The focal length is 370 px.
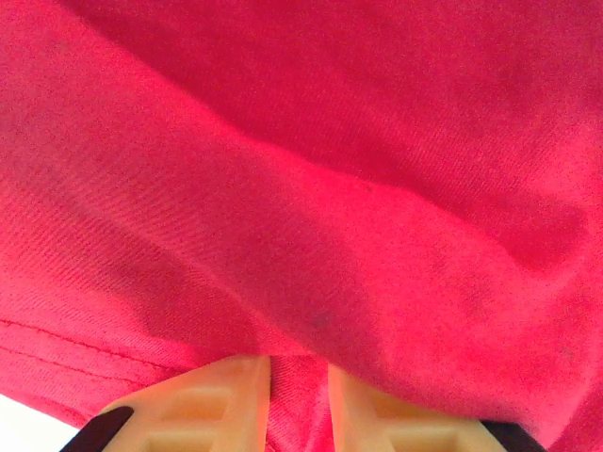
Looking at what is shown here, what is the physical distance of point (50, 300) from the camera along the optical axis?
75mm

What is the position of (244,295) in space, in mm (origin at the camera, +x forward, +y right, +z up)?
(71, -10, -13)

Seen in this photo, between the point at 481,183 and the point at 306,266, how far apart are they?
0.131ft

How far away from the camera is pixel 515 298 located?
0.07 m

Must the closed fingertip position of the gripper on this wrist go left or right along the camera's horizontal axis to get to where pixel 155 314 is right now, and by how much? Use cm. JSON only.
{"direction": "left", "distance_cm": 3.0}

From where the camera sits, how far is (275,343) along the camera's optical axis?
79 mm

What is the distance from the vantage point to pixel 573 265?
7.6 cm

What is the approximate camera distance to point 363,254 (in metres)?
0.07

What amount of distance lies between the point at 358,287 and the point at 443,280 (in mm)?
19

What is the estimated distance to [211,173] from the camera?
0.06 m

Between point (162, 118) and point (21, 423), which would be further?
point (21, 423)

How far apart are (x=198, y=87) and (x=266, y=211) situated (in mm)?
27

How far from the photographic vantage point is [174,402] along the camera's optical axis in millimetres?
67

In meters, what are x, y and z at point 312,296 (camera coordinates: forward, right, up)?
(0.068, 0.003, -0.013)

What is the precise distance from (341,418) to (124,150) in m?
0.06

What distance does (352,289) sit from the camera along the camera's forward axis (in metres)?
0.07

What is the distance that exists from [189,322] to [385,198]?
0.157ft

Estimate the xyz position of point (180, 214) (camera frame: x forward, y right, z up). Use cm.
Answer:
(6.4, -2.0, 0.2)

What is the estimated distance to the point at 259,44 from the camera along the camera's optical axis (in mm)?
68

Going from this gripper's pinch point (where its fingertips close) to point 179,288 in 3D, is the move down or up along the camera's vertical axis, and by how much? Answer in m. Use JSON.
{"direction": "up", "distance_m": 0.023}

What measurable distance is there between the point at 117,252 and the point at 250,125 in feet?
0.11

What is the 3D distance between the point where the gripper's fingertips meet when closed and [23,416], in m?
0.08

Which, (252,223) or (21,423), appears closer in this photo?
(252,223)

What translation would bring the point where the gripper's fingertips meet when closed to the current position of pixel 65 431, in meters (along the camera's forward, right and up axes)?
(0.012, -0.067, -0.024)
